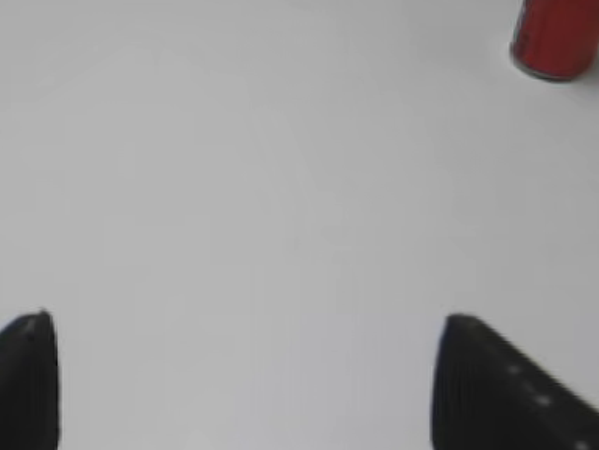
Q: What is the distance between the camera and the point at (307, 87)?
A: 53.4 cm.
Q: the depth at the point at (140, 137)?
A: 49.4 cm.
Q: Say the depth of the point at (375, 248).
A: 44.7 cm.
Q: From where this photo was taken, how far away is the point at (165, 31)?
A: 56.7 cm.
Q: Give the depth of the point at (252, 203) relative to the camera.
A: 46.3 cm.
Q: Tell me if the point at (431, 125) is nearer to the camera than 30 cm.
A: No.
